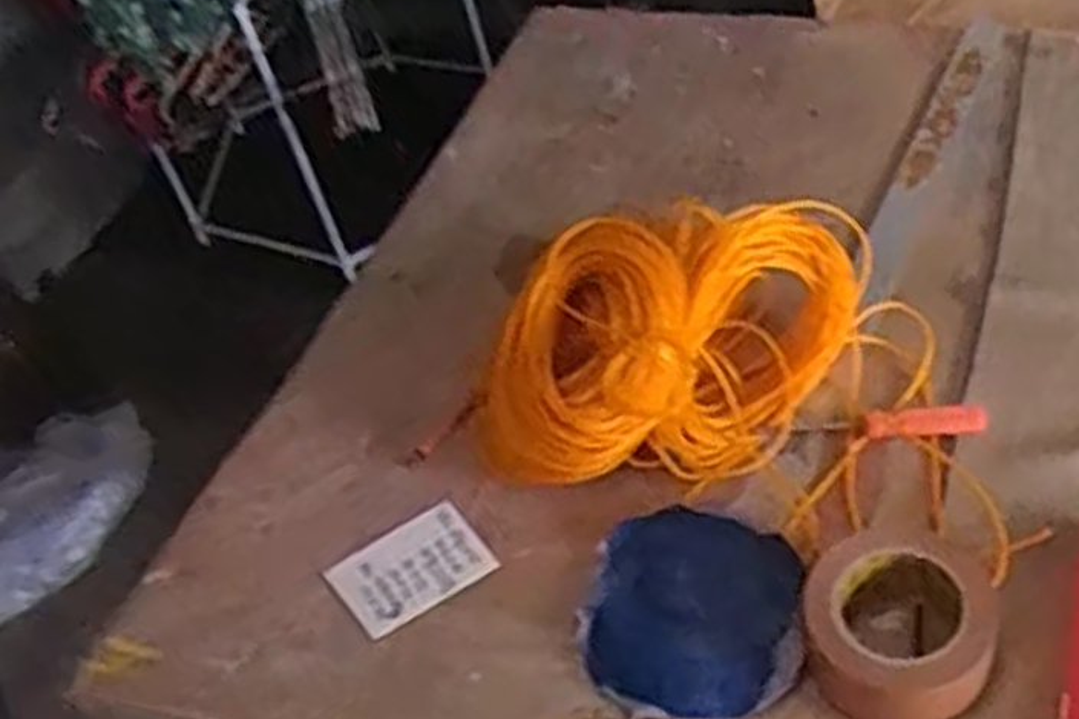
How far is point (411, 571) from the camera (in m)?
0.85
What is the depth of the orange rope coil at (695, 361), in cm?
90.7
